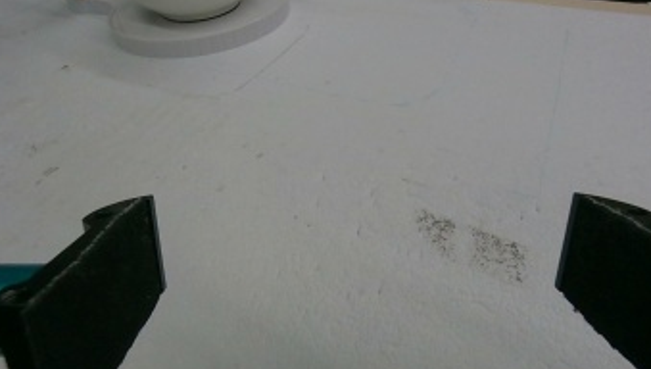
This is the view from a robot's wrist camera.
point 500,335 distance from lens (centimeters): 15.7
depth of point 363,129 (centimeters): 25.7
greater camera distance (point 563,16, point 346,158): point 563,16
